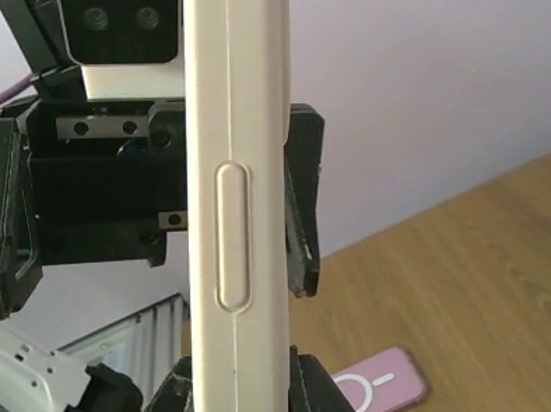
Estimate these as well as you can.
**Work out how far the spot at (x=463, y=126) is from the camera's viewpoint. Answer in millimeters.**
782 mm

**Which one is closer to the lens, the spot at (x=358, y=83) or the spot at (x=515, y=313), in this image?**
The spot at (x=515, y=313)

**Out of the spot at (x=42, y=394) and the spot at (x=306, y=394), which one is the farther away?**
The spot at (x=42, y=394)

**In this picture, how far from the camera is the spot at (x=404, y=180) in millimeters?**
805 mm

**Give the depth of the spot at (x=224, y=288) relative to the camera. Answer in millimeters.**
66 mm

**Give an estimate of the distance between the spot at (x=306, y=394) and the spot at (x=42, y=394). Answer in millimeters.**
464 mm

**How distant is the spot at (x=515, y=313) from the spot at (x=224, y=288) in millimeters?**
567 mm

